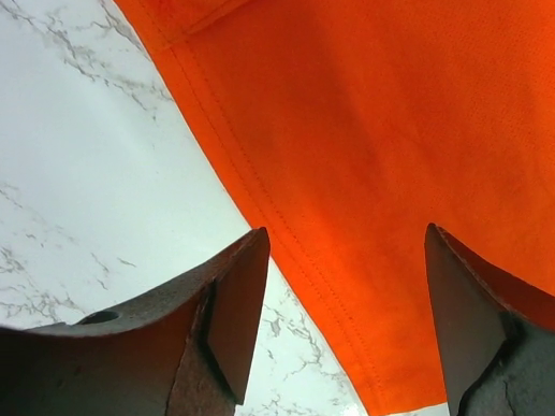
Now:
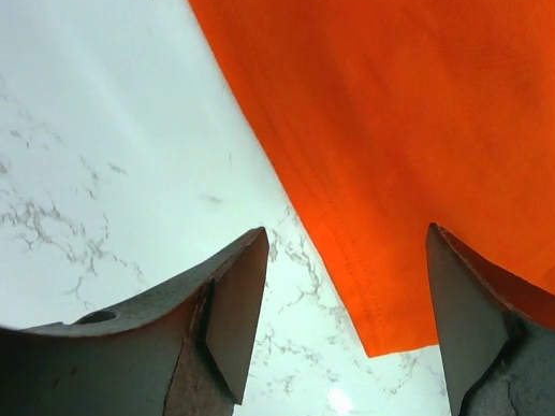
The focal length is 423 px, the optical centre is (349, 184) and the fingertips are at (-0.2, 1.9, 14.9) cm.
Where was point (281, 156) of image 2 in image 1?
[280, 249]
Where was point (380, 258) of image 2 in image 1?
[377, 331]
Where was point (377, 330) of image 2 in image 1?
[378, 394]
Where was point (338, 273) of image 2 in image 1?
[338, 345]
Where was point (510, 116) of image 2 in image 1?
[491, 206]
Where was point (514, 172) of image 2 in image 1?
[498, 252]
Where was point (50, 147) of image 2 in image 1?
[64, 247]
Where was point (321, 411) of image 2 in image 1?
out of view
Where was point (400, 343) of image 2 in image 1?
[400, 404]
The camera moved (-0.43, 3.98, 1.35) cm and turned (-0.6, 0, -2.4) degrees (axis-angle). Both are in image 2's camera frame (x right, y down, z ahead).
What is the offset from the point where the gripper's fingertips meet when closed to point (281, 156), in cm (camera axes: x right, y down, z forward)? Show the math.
Same point in image 1: (280, 249)
Lens distortion: small
With the camera's turn undone = (280, 249) rotated by (0.6, 0, 2.4) degrees = (278, 242)
Disparity in y = 242 - 156 = 86 px
Pixels from centre = 242 - 184 = 58 px
Depth = (focal length · move down - pixels from centre · move ahead) / disparity = (423 · 3.98 - 58 · 1.35) / 86 = (1683.54 - 78.3) / 86 = 1605.24 / 86 = 18.7 cm
Right of the camera = (x - centre x) · depth / focal length = (281 - 349) · 18.7 / 423 = -3.0 cm
Down from the camera = (y - centre y) · depth / focal length = (156 - 184) · 18.7 / 423 = -1.2 cm
Offset = (right, down, depth) - fingertips = (-3.0, -1.2, 18.7) - (-0.2, 1.9, 14.9) = (-2.8, -3.1, 3.8) cm
Between the fingers? no
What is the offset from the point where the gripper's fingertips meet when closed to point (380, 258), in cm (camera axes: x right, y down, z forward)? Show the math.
Same point in image 1: (377, 331)
Lens distortion: small
With the camera's turn undone = (377, 331) rotated by (0.6, 0, 2.4) degrees = (371, 327)
Disparity in y = 327 - 258 = 69 px
Pixels from centre = 327 - 184 = 143 px
Depth = (focal length · move down - pixels from centre · move ahead) / disparity = (423 · 3.98 - 143 · 1.35) / 69 = (1683.54 - 193.05) / 69 = 1490.49 / 69 = 21.6 cm
Right of the camera = (x - centre x) · depth / focal length = (380 - 349) · 21.6 / 423 = 1.6 cm
Down from the camera = (y - centre y) · depth / focal length = (258 - 184) · 21.6 / 423 = 3.8 cm
Offset = (right, down, depth) - fingertips = (1.6, 3.8, 21.6) - (-0.2, 1.9, 14.9) = (1.8, 1.9, 6.7) cm
Between the fingers? no
